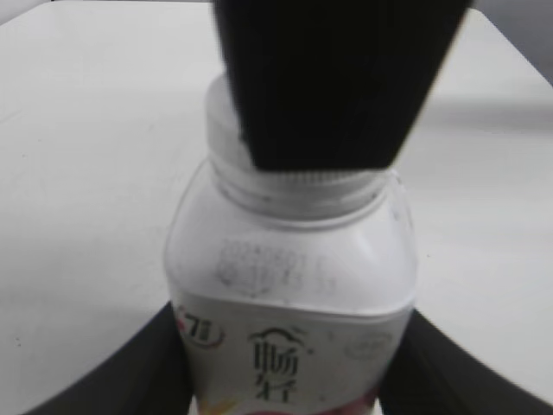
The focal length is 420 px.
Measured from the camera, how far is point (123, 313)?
0.19m

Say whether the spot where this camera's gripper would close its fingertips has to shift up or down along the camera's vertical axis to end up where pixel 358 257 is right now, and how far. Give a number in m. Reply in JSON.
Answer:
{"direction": "up", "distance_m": 0.024}

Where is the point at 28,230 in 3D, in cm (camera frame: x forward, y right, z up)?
(22.9, -13.2, -2.0)

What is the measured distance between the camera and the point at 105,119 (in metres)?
0.33

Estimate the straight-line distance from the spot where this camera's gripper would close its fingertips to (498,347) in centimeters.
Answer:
10.5

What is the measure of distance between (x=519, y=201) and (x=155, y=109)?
0.27 metres

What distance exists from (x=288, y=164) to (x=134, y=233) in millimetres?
176

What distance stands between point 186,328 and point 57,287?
141 mm

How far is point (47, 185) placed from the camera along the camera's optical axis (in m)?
0.26

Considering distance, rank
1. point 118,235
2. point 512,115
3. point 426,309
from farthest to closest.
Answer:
point 512,115, point 118,235, point 426,309

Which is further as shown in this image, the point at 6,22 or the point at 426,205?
the point at 6,22

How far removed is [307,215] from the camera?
3.03 inches

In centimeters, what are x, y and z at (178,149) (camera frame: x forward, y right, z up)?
(29.4, -6.8, 3.1)

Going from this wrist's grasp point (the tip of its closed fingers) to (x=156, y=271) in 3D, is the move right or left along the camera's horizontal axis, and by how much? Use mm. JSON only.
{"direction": "left", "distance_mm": 61}

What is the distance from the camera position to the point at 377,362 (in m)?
0.09

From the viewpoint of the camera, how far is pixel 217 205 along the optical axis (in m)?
0.08

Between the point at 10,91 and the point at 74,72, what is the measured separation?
57 millimetres

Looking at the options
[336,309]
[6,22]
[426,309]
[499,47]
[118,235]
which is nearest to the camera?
[336,309]

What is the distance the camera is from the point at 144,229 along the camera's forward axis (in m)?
0.23

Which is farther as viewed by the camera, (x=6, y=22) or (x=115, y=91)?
(x=6, y=22)

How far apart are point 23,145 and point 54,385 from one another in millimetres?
195

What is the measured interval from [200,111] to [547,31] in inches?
21.37

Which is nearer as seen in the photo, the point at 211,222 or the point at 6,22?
the point at 211,222

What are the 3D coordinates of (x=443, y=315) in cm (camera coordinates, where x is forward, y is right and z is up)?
(18.5, 7.2, -5.3)

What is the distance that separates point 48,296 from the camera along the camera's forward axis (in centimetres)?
19.5

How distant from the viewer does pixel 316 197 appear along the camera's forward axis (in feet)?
0.25

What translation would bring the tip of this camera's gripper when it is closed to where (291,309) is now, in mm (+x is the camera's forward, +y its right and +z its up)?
(-43, 0, 14)
